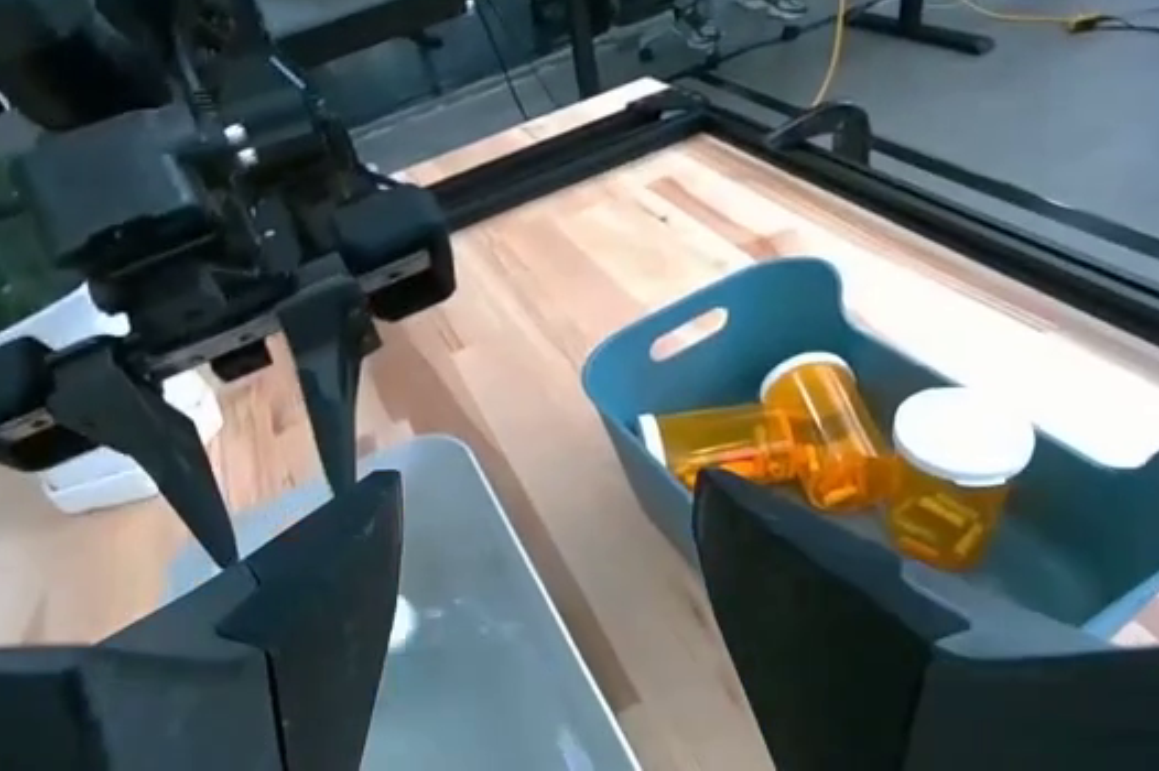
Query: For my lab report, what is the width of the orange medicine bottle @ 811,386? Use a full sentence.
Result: The true width of the orange medicine bottle @ 811,386 is 1.3 in.
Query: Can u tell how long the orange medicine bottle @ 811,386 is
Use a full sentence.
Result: Lengthwise, the orange medicine bottle @ 811,386 comes in at around 3.0 in.
